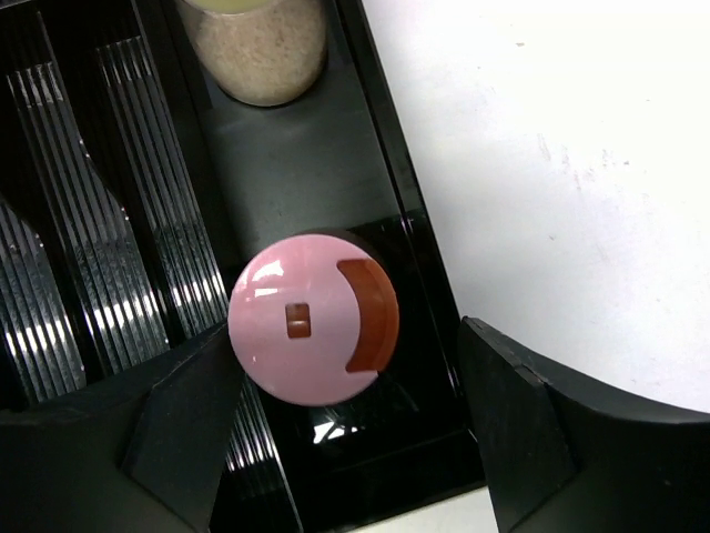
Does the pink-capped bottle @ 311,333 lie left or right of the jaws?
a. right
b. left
b

